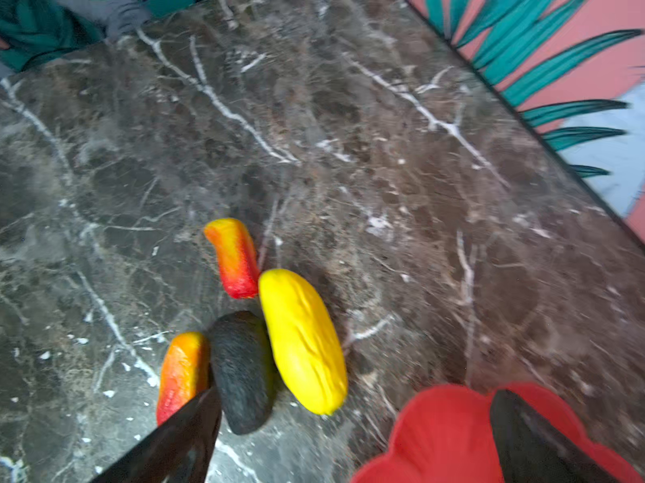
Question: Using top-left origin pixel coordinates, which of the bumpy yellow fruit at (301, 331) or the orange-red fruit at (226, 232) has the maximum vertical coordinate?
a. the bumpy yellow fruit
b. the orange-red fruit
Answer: a.

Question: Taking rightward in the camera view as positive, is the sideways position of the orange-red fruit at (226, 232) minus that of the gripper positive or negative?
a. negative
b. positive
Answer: a.

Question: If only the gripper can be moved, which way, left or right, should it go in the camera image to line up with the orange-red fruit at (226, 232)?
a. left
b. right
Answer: a.

